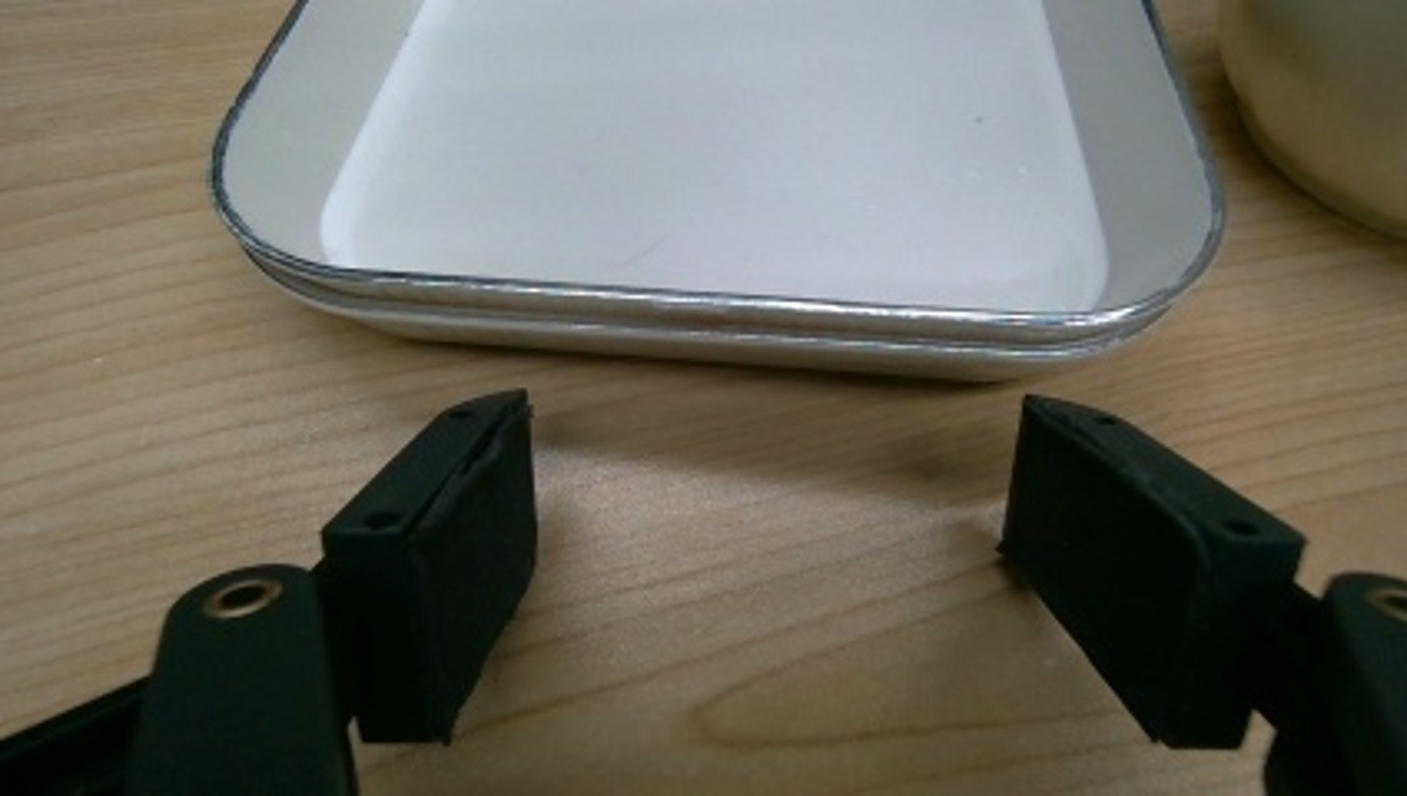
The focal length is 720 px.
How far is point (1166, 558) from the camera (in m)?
0.063
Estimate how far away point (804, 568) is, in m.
0.104
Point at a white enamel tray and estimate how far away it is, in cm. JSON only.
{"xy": [887, 187], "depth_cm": 13.3}
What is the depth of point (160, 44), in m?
0.161
